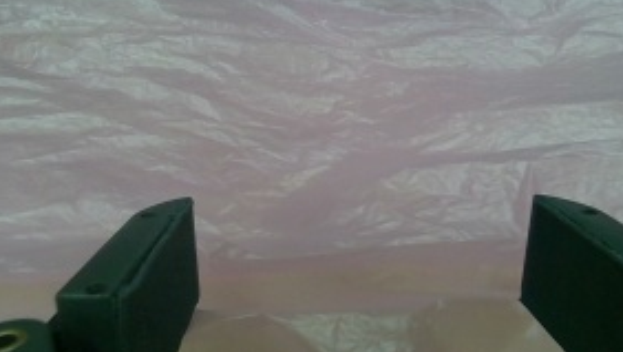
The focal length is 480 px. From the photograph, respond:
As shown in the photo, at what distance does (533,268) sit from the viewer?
95 mm

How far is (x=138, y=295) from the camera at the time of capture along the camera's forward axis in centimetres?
7.0

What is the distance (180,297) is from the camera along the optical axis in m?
0.088

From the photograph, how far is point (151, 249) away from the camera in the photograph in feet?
0.260

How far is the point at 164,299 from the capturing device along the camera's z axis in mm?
81

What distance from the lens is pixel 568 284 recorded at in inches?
3.31

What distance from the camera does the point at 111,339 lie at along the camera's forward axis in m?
0.065

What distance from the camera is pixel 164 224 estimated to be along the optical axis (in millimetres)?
87

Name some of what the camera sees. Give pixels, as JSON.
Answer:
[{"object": "wrinkled bag", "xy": [325, 111]}]

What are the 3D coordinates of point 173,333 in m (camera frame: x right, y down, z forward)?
(-0.024, 0.028, 0.085)
